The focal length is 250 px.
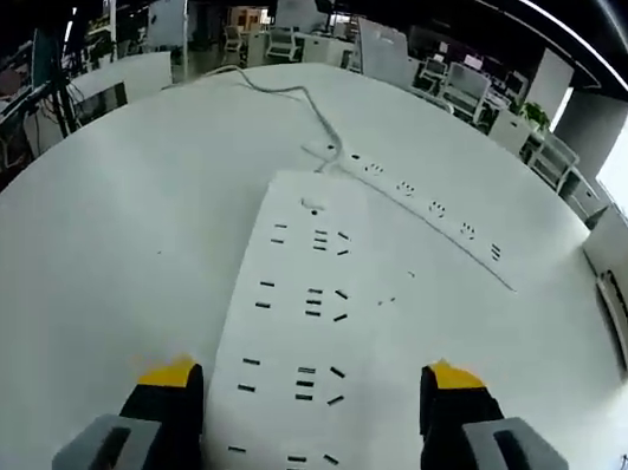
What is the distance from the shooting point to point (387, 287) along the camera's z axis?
0.17 m

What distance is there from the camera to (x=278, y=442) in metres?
0.07

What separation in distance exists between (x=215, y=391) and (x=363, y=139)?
34.2cm

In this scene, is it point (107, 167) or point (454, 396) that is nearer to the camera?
point (454, 396)

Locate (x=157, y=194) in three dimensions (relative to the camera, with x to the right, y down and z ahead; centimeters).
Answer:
(-15.0, -4.3, 20.4)

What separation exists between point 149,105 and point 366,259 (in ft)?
1.71

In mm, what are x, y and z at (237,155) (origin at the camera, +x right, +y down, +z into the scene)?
(-86, -92, 262)

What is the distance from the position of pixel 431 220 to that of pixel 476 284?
0.08 m

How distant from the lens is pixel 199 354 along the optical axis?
0.397 ft

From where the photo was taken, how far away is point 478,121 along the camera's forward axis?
6.891ft

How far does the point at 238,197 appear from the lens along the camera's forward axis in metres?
0.21

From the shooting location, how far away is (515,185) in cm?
37.8

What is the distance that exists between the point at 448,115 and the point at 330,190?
26.70 inches

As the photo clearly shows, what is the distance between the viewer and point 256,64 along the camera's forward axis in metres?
3.28

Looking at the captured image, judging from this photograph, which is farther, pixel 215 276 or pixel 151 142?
pixel 151 142

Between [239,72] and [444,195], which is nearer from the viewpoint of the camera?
[444,195]

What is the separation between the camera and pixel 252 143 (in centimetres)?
28.4

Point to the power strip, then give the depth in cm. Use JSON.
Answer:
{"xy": [300, 335], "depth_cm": 10.6}
